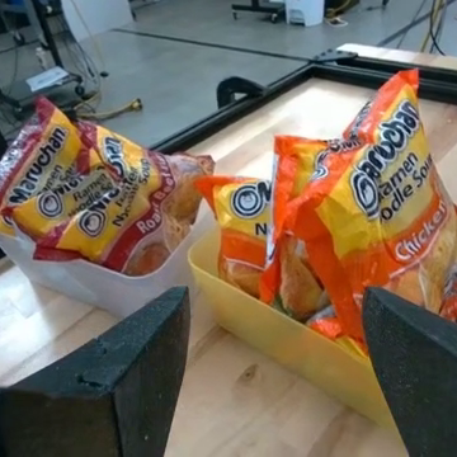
Suppose you trimmed away the left half of the picture. Would most of the yellow tray at 314,356 remain?
Yes
If I flick the yellow tray at 314,356 sideways toward whichever left-or-right border of the image is closest, does it go left or right?
Right
Viewed in portrait after a clockwise quarter-turn, does the orange noodle packet at 46,158 lie toward the top or bottom?
Top
After spinning the image half a turn, is the orange noodle packet at 46,158 on the left-hand side?
No
